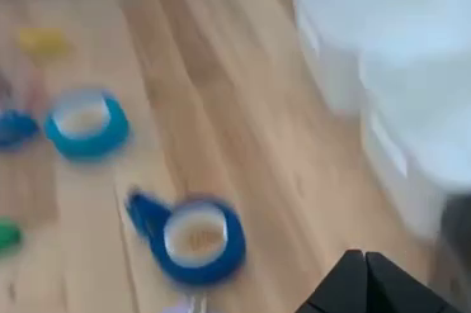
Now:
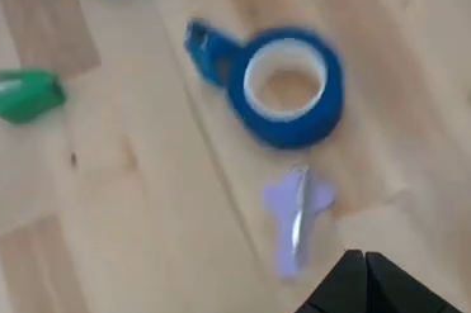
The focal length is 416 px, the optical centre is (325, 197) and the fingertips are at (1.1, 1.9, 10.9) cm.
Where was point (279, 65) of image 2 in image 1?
[196, 224]
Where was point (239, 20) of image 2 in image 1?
[174, 193]
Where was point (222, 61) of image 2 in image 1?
[151, 219]
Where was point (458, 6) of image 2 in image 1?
[337, 186]
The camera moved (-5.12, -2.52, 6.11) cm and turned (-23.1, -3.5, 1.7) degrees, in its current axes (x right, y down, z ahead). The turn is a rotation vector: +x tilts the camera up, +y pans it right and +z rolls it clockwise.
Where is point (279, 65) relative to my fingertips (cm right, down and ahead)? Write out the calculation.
In image 1: (196, 224)
Lens distortion: small
Corrected for the turn = (196, 224) rotated by (23.1, 3.5, -1.7) degrees = (216, 55)
Shift in x = 216 - 279 = -63 px
Pixels from centre = 216 - 325 = -109 px
Depth = (focal length × move right - pixels from centre × move ahead) / shift = (416 × (-5.12) - (-109) × 6.11) / (-63) = (-2129.92 - (-665.99)) / (-63) = -1463.93 / (-63) = 23.2 cm
Right of the camera = (x - centre x) × depth / focal length = (279 - 325) × 23.2 / 416 = -2.6 cm
Down from the camera = (y - centre y) × depth / focal length = (65 - 197) × 23.2 / 416 = -7.4 cm
Offset = (right, down, depth) - fingertips = (-2.6, -7.4, 23.2) - (1.1, 1.9, 10.9) = (-3.7, -9.3, 12.3) cm
Between the fingers? no
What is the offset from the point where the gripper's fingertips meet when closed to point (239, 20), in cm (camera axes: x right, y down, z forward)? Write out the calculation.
In image 1: (174, 193)
Lens distortion: small
Corrected for the turn = (174, 193) rotated by (23.1, 3.5, -1.7) degrees = (188, 21)
Shift in x = 188 - 239 = -51 px
Pixels from centre = 188 - 325 = -137 px
Depth = (focal length × move right - pixels from centre × move ahead) / shift = (416 × (-5.12) - (-137) × 6.11) / (-51) = (-2129.92 - (-837.07)) / (-51) = -1292.85 / (-51) = 25.3 cm
Right of the camera = (x - centre x) × depth / focal length = (239 - 325) × 25.3 / 416 = -5.2 cm
Down from the camera = (y - centre y) × depth / focal length = (20 - 197) × 25.3 / 416 = -10.8 cm
Offset = (right, down, depth) - fingertips = (-5.2, -10.8, 25.3) - (1.1, 1.9, 10.9) = (-6.3, -12.7, 14.4) cm
Between the fingers? no
